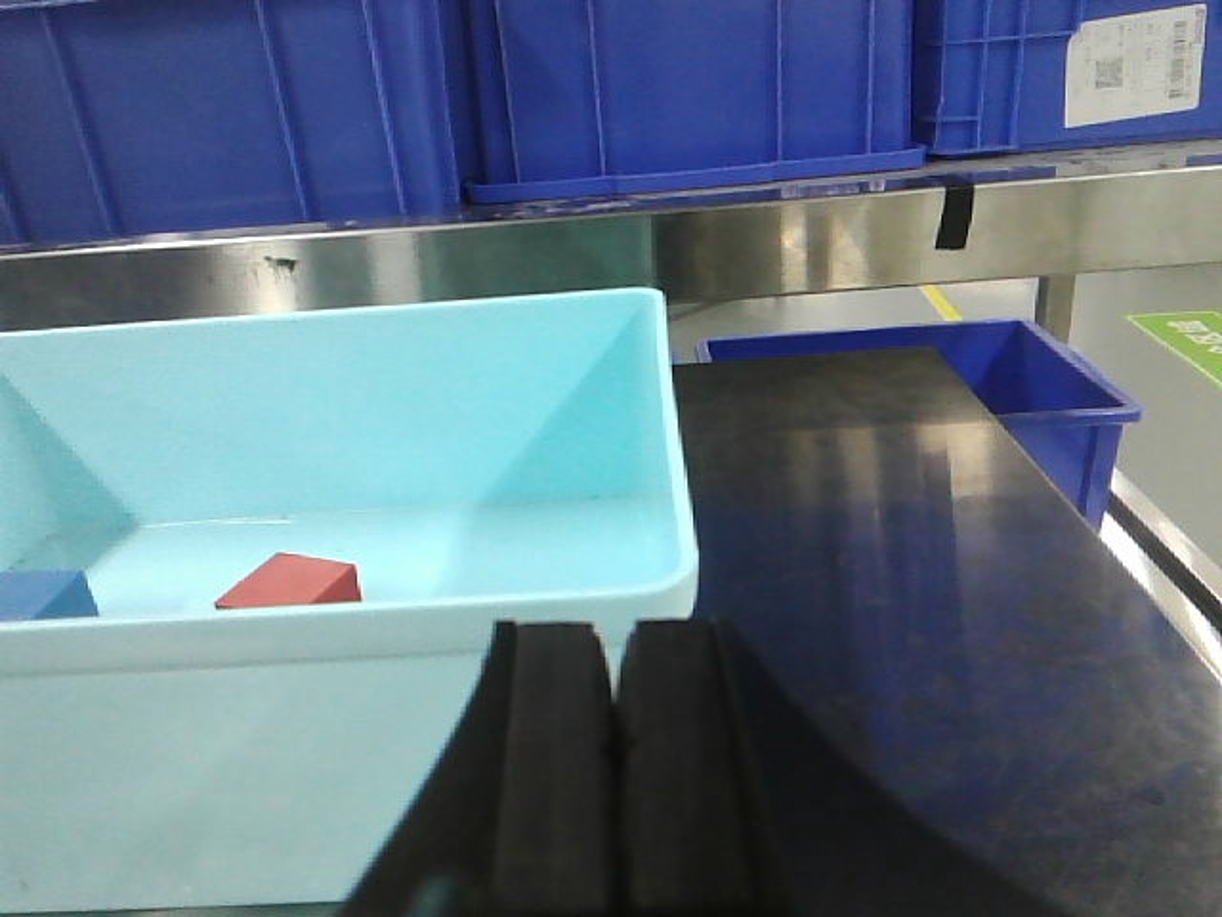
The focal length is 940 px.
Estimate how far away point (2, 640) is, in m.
0.21
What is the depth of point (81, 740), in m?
0.23
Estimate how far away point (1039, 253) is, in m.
0.57
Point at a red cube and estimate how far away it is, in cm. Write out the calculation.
Position in the image: (293, 579)
Opposite edges: (238, 582), (358, 574)
Size in pixels = √((358 - 238)² + (582 - 574)²) = 120 px
Actual size ≈ 4.2 cm
Distance from the camera = focal length · actual size / size in pixels = 940 · 4.2 / 120 = 32.9 cm
